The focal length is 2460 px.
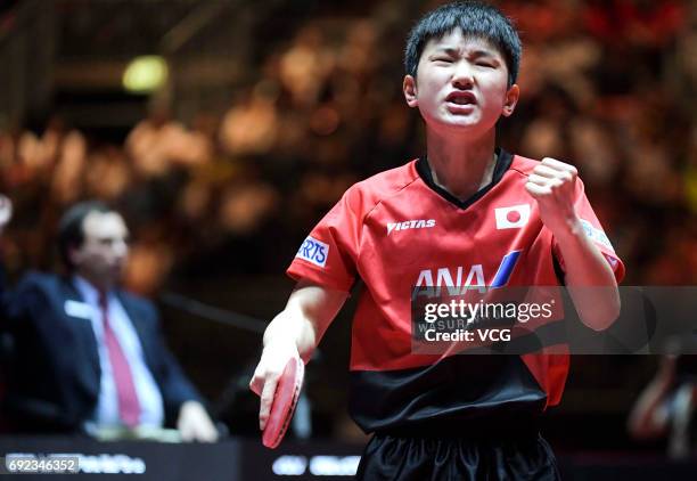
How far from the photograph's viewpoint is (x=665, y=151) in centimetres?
1703

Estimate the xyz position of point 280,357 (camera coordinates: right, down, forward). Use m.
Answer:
(-0.14, 0.24, 5.12)

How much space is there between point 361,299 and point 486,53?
0.65m

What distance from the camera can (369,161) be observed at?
16844 millimetres

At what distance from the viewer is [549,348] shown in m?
5.42

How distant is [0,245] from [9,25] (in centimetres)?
234

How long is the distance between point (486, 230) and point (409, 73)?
53 centimetres

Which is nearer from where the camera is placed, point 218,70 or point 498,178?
point 498,178

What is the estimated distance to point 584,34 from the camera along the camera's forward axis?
60.3 feet

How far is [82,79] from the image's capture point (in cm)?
2166

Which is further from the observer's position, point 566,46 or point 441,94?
point 566,46

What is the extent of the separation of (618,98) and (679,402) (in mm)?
6898

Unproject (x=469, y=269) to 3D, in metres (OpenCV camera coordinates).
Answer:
(0.27, 0.06, 5.39)

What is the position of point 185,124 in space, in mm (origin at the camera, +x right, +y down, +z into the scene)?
(-1356, -959, 20375)

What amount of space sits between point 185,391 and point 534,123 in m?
6.75

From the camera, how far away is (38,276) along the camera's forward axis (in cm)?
1002

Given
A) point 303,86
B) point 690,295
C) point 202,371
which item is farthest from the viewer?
point 303,86

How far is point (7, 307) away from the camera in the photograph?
959 centimetres

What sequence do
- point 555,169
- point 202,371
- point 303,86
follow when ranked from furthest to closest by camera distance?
point 303,86 → point 202,371 → point 555,169

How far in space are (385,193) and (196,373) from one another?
1020 centimetres

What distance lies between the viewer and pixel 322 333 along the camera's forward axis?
5773mm

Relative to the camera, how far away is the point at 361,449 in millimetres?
7559
